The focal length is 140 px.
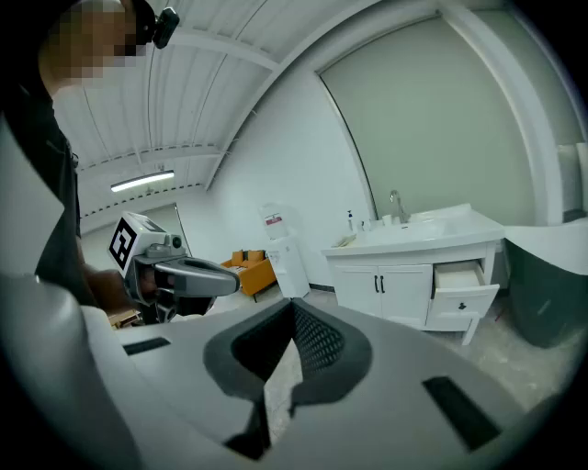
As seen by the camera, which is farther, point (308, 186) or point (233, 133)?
point (233, 133)

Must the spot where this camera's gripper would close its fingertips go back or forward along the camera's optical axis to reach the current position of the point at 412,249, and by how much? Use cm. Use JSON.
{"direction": "forward", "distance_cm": 44.6}

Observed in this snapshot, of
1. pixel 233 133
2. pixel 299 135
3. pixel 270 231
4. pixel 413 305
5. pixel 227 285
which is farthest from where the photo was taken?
pixel 233 133

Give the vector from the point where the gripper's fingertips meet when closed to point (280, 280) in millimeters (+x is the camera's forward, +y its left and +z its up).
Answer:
(1708, 174, -592)

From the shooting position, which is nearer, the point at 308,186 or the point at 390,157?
the point at 390,157

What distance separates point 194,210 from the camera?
356.8 cm

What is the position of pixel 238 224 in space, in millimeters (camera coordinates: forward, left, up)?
(2973, 1240, 185)

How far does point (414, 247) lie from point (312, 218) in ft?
3.622

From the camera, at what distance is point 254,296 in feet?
6.544

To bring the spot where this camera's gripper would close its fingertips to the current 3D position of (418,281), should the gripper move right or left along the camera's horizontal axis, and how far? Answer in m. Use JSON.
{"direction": "right", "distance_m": 0.683}

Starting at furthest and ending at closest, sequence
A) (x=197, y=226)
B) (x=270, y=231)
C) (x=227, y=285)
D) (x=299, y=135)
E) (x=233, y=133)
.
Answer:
(x=197, y=226) → (x=233, y=133) → (x=270, y=231) → (x=299, y=135) → (x=227, y=285)

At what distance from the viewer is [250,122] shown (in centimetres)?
180.8

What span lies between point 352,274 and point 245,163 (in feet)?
7.593

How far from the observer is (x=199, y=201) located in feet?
12.112

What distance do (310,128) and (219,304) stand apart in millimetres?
2984

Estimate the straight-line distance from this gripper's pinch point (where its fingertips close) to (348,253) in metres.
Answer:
0.788

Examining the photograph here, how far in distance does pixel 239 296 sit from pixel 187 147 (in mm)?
2935

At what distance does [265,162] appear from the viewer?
183.0 cm

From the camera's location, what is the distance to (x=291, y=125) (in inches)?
53.51

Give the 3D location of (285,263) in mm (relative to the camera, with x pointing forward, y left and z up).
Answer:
(1674, 108, -382)

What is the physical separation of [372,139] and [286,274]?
1.720 metres

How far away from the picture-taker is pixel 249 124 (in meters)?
1.839

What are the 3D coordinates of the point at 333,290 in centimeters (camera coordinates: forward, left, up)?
(165.3, -50.6, -73.4)

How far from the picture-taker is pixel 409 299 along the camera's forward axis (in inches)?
24.97

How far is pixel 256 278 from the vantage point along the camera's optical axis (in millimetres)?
2064

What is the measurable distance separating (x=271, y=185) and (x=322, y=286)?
5.080ft

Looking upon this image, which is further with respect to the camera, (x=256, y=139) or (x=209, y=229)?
(x=209, y=229)
